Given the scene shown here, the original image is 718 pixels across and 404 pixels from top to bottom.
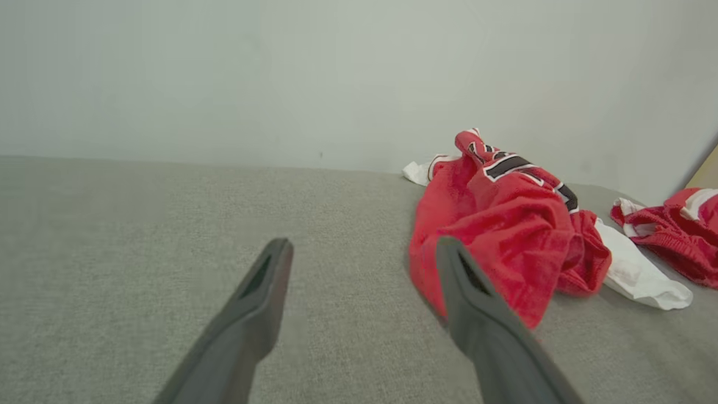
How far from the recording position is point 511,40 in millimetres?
678

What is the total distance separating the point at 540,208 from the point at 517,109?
2.010ft

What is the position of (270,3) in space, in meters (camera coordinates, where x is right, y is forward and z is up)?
(-0.127, 0.508, 0.284)

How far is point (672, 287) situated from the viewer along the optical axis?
315mm

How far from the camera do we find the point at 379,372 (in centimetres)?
19.1

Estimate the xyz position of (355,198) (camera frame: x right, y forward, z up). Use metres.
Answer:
(-0.004, 0.349, 0.002)

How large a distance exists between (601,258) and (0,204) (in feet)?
1.432

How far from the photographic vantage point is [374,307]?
229 mm

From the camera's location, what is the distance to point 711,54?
89.2 centimetres

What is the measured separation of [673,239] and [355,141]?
48.2 cm

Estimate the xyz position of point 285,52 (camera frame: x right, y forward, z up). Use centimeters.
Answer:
(-11.4, 55.2, 23.0)

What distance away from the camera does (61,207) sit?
0.250 meters

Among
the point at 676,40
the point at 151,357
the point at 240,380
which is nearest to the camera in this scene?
the point at 240,380

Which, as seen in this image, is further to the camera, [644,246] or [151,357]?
[644,246]

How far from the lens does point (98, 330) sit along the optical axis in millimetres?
175

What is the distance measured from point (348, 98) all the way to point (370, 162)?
0.479ft

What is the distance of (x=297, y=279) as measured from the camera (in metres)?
0.234

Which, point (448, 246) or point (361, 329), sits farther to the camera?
point (361, 329)

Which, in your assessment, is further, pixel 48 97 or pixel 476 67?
pixel 476 67

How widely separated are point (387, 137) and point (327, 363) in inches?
22.10

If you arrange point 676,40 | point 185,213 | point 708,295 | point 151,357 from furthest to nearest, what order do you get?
1. point 676,40
2. point 708,295
3. point 185,213
4. point 151,357

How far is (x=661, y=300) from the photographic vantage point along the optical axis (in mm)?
300

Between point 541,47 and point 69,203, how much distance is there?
0.792 meters
